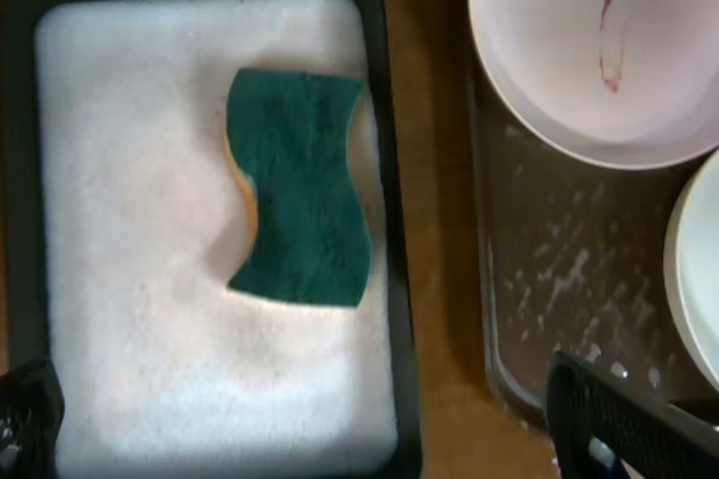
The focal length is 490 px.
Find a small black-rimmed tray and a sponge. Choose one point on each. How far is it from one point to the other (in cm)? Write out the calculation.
Small black-rimmed tray: at (20, 162), depth ≈ 25.5 cm
Sponge: at (298, 183), depth ≈ 24.3 cm
Offset in the image plane ≈ 14.6 cm
Depth offset = 25.5 - 24.3 = 1.2 cm
Distance = sqrt(offset in the image plane^2 + depth offset^2) = sqrt(14.6^2 + 1.2^2) = 14.6 cm
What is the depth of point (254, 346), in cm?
25.9
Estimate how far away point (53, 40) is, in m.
0.264
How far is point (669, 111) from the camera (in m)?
0.287
